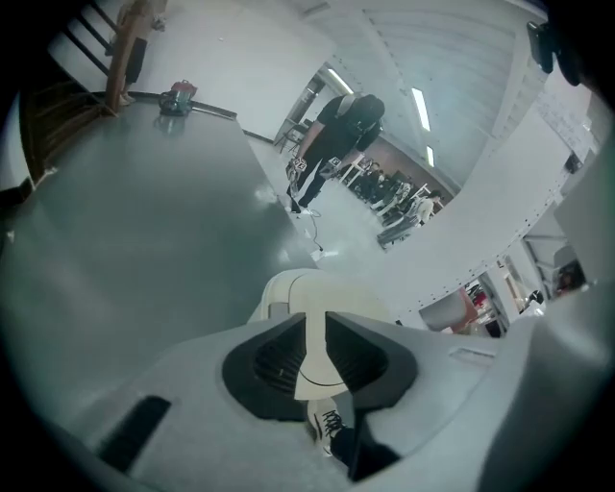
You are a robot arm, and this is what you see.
Out of the spot at (316, 218) and the spot at (218, 138), closest to the camera is the spot at (218, 138).
From the viewpoint of this photo, the spot at (273, 173) is 267 cm away.
Between the spot at (287, 264) and the spot at (242, 316), the one lying at greater depth is the spot at (287, 264).
